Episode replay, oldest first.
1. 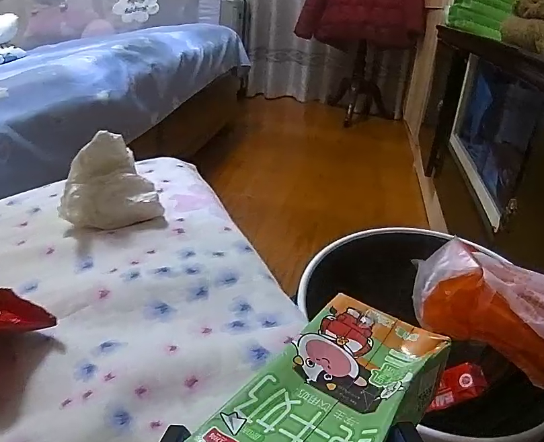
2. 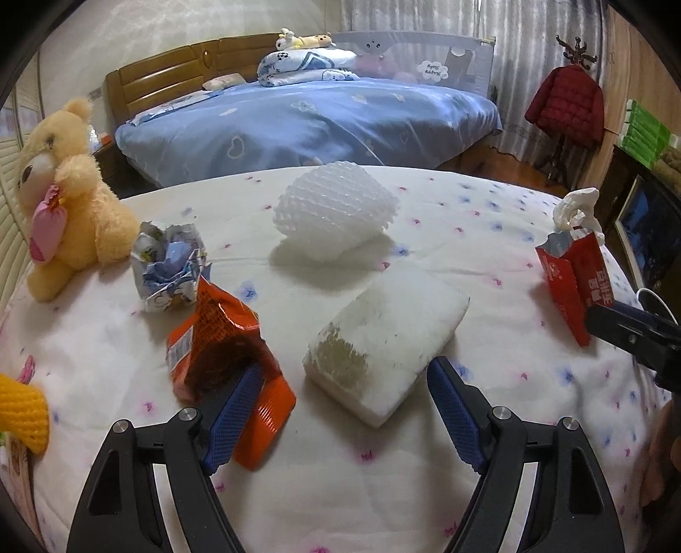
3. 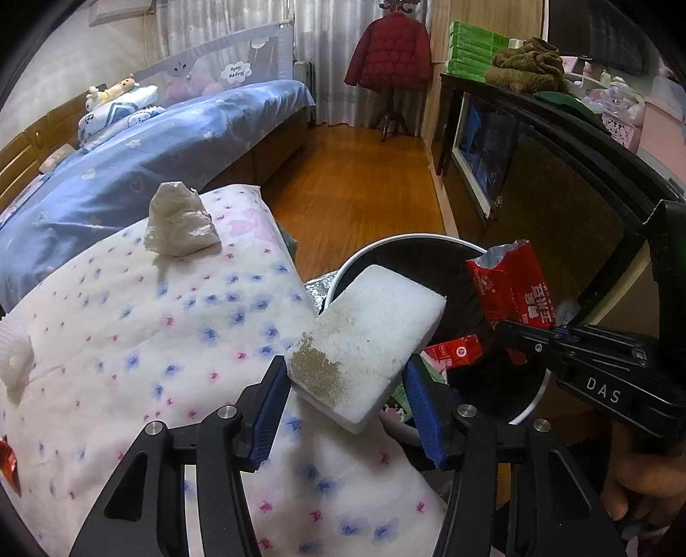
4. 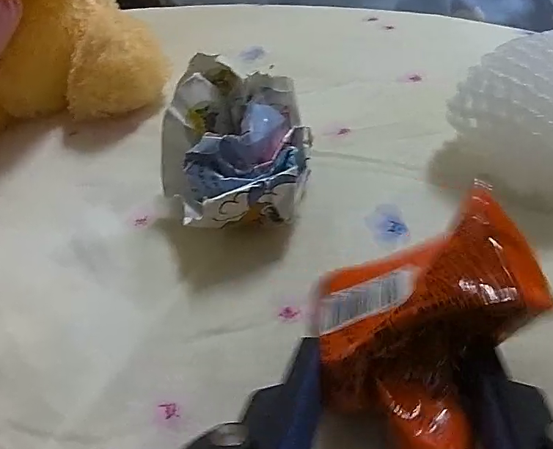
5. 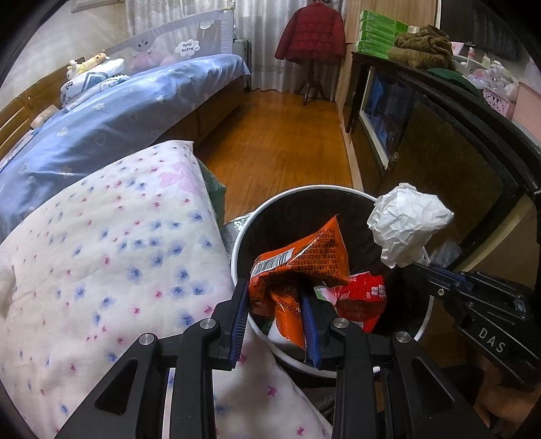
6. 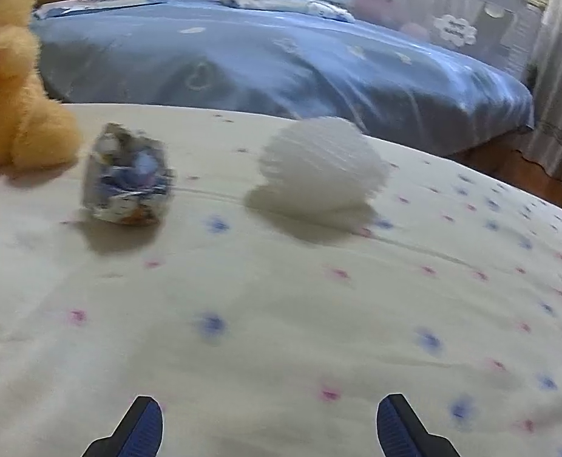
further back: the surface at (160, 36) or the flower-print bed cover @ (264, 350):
The surface at (160, 36).
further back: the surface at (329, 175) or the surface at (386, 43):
The surface at (386, 43).
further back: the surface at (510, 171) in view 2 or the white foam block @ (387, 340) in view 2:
The surface at (510, 171) in view 2.
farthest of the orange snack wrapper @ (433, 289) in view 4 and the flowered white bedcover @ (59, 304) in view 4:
The flowered white bedcover.
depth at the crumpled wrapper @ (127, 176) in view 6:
205 millimetres.
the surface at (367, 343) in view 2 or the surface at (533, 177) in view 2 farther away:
The surface at (533, 177) in view 2.
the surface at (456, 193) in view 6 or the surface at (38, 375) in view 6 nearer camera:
The surface at (38, 375) in view 6.
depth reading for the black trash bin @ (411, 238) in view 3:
250 millimetres.
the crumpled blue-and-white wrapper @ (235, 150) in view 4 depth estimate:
152 millimetres.
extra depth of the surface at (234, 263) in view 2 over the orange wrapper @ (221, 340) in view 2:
88 millimetres.
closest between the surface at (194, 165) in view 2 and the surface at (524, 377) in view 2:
The surface at (524, 377) in view 2.
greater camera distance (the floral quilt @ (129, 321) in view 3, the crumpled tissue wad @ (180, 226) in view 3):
The crumpled tissue wad.
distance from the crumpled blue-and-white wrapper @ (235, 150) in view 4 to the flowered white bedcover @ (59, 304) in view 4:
90 millimetres.
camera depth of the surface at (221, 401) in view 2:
77 millimetres.
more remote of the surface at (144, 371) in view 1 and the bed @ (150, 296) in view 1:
The bed @ (150, 296) in view 1.
